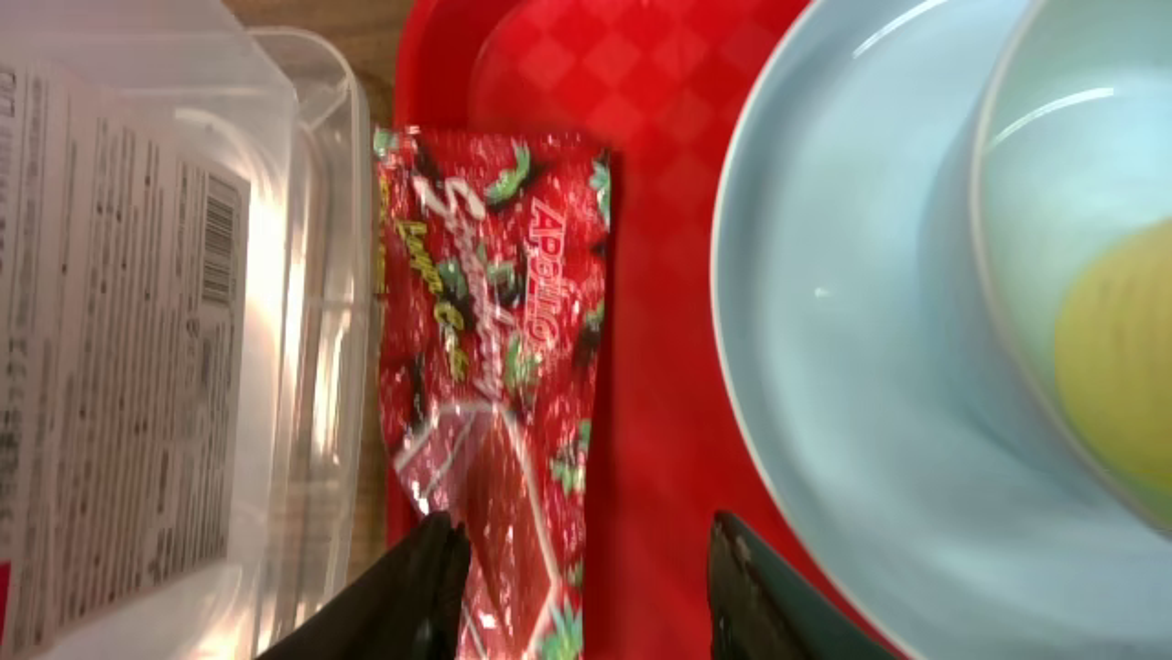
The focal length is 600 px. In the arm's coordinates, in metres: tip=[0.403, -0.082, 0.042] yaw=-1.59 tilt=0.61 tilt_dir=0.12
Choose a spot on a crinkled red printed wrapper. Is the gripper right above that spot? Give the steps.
Crinkled red printed wrapper: at (495, 222)
Going straight down, the gripper lands at: (601, 502)
Error right in the image ≈ -0.024 m
Error up in the image ≈ 0.066 m
Image right, in the arm's axes = (cos(yaw), sin(yaw)) = (cos(-1.59), sin(-1.59)) = (-0.019, -1.000)
Image up, in the arm's axes = (-sin(yaw), cos(yaw)) = (1.000, -0.019)
Move = error right · image right + error up · image up = -0.024 · (-0.019, -1.000) + 0.066 · (1.000, -0.019) = (0.066, 0.023) m
Target = tip + move = (0.403, -0.082) + (0.066, 0.023) = (0.469, -0.059) m
Length of the move = √(0.066² + 0.023²) = 0.070 m
Lined up (within 0.02 m)? 0.070 ≥ 0.02, so no
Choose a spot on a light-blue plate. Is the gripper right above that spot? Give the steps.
Light-blue plate: at (998, 569)
Going straight down, the gripper lands at: (601, 502)
Error right in the image ≈ 0.089 m
Error up in the image ≈ -0.013 m
Image right, in the arm's axes = (cos(yaw), sin(yaw)) = (cos(-1.59), sin(-1.59)) = (-0.019, -1.000)
Image up, in the arm's axes = (-sin(yaw), cos(yaw)) = (1.000, -0.019)
Move = error right · image right + error up · image up = 0.089 · (-0.019, -1.000) + (-0.013) · (1.000, -0.019) = (-0.015, -0.089) m
Target = tip + move = (0.403, -0.082) + (-0.015, -0.089) = (0.388, -0.171) m
Length of the move = √((-0.015)² + (-0.089)²) = 0.090 m
Lined up (within 0.02 m)? 0.090 ≥ 0.02, so no
